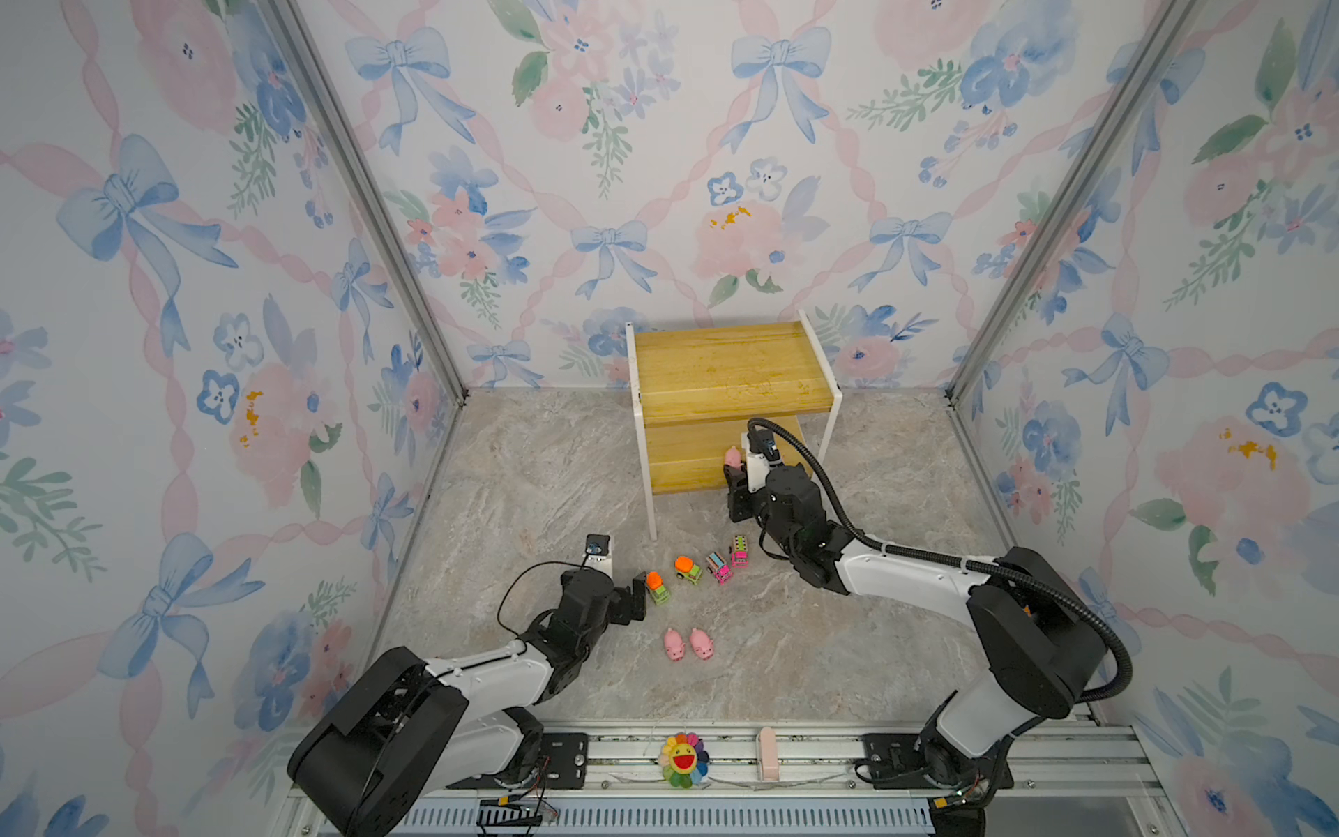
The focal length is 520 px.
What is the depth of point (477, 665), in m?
0.534
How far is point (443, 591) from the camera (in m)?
0.924
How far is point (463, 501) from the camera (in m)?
1.039
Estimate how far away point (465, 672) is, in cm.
51.6
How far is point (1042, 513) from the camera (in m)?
0.978
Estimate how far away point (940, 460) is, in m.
1.104
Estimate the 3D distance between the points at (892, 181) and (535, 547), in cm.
90.7
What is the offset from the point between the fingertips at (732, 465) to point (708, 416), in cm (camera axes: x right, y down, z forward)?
-4.9, -7.5, -14.4
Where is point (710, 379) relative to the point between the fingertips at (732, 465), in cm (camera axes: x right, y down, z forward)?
-4.4, -13.4, -9.9
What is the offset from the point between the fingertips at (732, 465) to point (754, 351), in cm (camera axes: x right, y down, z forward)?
2.8, -18.2, -6.0
